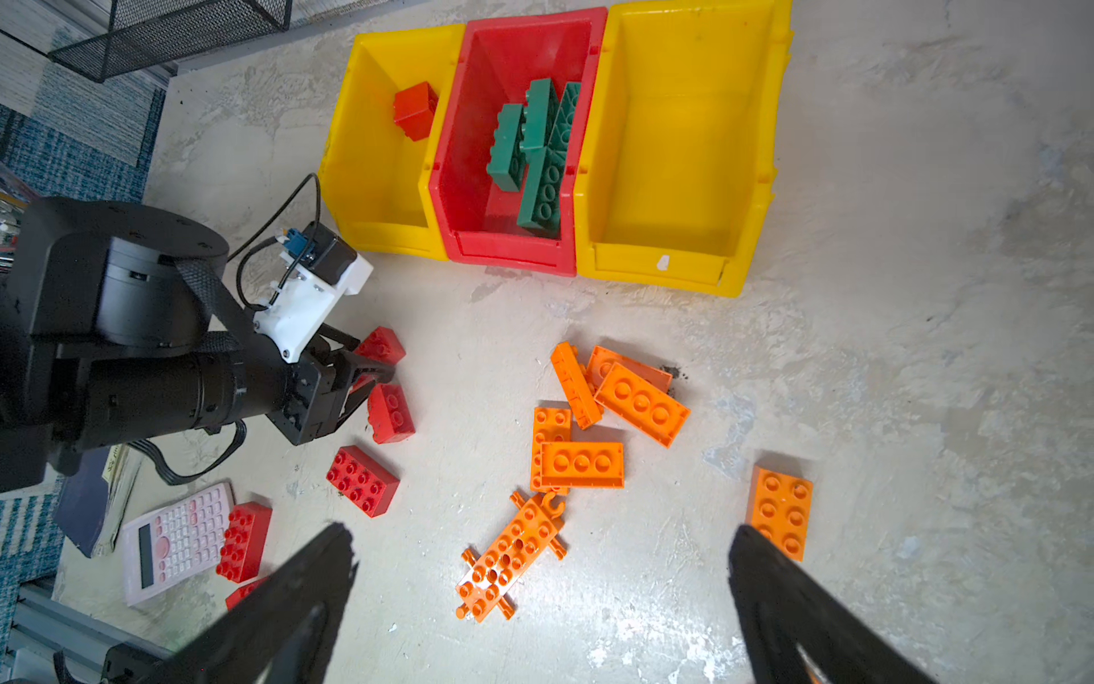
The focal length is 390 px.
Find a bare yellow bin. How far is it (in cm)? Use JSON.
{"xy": [674, 195], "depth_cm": 32.2}
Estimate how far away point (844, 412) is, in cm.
26.7
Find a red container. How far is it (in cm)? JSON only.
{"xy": [514, 51], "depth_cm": 32.7}
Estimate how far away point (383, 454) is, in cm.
37.4
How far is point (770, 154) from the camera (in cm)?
23.3
